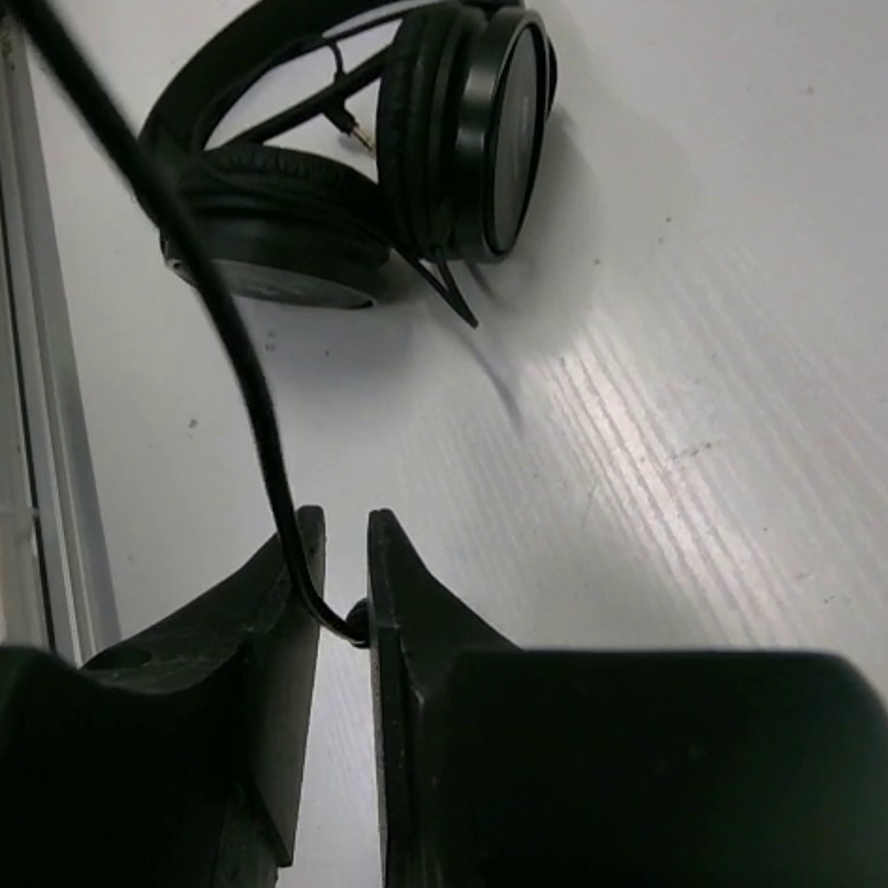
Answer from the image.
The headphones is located 9 cm from the end effector's fingertips.
